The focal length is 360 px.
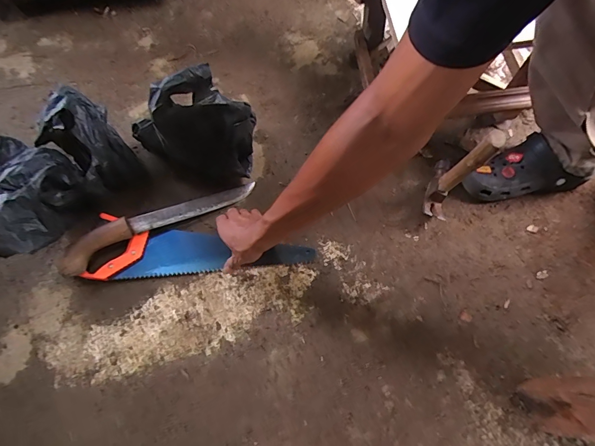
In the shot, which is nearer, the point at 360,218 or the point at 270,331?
the point at 270,331

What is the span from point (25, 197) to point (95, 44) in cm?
47.9

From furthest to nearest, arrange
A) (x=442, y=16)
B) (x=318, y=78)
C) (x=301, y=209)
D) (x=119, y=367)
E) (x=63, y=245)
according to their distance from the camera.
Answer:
(x=318, y=78) → (x=63, y=245) → (x=119, y=367) → (x=301, y=209) → (x=442, y=16)

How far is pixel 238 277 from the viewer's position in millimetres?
636

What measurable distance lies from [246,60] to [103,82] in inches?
12.26

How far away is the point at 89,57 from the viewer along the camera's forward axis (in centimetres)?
83.4

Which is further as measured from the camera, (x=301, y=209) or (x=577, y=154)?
(x=577, y=154)

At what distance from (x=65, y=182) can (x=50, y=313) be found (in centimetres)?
23.0

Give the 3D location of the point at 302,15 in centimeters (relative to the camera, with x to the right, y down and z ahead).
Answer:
(1.2, -49.7, 87.0)

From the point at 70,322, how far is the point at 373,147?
585 mm

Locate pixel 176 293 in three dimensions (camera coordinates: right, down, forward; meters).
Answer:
(-0.210, 0.123, 0.630)

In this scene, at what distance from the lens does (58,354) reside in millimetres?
602

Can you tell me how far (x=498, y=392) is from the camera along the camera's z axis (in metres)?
0.550

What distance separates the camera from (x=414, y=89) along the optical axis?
0.287 meters

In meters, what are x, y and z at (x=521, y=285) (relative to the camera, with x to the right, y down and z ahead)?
(0.381, 0.107, 0.618)

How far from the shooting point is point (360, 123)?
1.118ft

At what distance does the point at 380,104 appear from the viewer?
0.321 metres

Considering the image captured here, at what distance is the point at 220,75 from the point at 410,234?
531mm

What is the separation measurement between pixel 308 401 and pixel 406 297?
0.229 metres

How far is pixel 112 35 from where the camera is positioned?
2.806ft

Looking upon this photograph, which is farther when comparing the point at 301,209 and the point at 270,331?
the point at 270,331

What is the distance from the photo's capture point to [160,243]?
0.658 metres

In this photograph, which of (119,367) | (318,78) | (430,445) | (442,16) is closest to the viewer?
(442,16)
